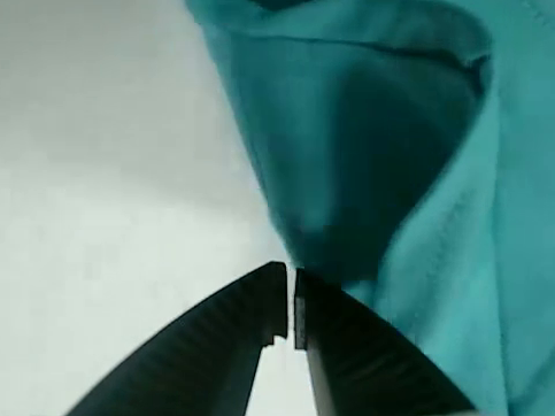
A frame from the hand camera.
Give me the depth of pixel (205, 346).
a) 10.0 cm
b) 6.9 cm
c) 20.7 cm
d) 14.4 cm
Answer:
a
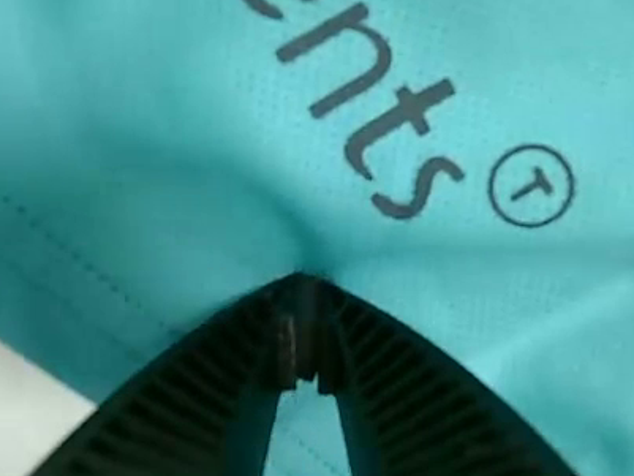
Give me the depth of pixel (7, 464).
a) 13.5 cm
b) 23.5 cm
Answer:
a
